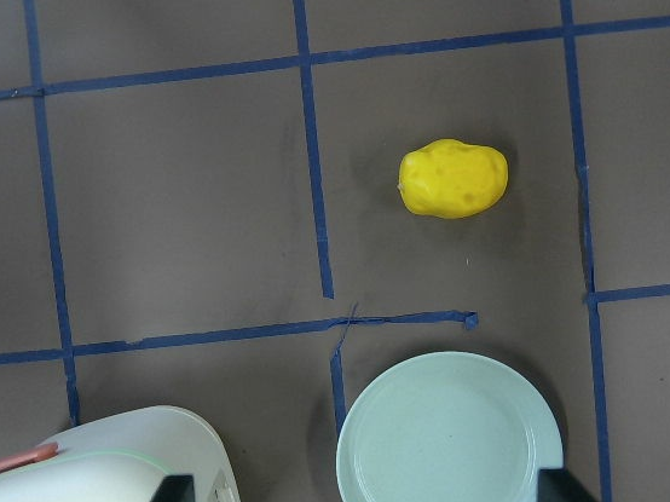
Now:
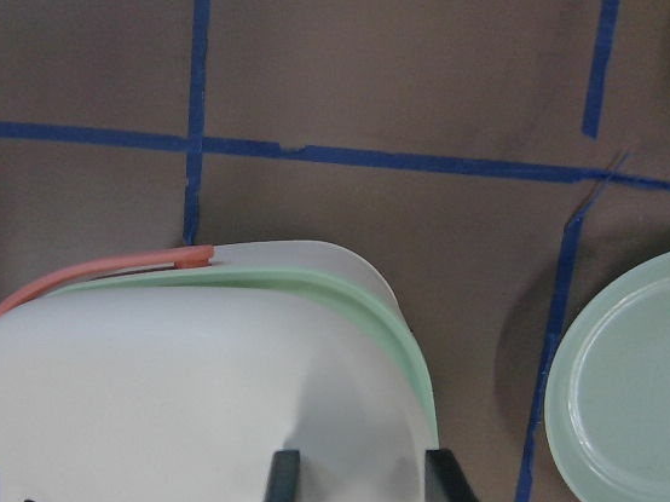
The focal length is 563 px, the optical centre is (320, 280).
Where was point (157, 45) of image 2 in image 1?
[30, 292]
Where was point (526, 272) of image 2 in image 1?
[312, 395]
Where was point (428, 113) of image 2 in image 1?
[220, 303]
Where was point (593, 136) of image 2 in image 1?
[331, 297]
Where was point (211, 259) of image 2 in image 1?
[57, 449]
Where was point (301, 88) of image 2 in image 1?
[133, 303]
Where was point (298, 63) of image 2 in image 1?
[127, 287]
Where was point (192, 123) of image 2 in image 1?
[63, 339]
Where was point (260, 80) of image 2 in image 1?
[104, 302]
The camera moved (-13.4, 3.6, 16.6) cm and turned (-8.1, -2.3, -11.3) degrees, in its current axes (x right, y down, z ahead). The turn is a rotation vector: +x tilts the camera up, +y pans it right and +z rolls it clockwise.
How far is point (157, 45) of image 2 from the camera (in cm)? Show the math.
In image 1: (30, 292)
Lens distortion: small
Without the rotation = (30, 292) rotated by (8.1, 2.3, 11.3) degrees = (65, 158)
Parallax in y = 158 - 45 = 113 px
Pixels from centre = 158 - 280 = -122 px
Depth = (focal length * move down - pixels from centre * move ahead) / parallax = (563 * 3.6 - (-122) * 16.6) / 113 = (2026.8 - (-2025.2)) / 113 = 4052 / 113 = 35.9 cm
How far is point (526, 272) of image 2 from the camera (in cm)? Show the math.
In image 1: (312, 395)
Lens distortion: small
Without the rotation = (312, 395) rotated by (8.1, 2.3, 11.3) degrees = (320, 313)
Parallax in x = 320 - 526 = -206 px
Pixels from centre = 320 - 320 = 0 px
Depth = (focal length * move right - pixels from centre * move ahead) / parallax = (563 * (-13.4) - 0 * 16.6) / (-206) = (-7544.2 - 0) / (-206) = -7544.2 / (-206) = 36.6 cm
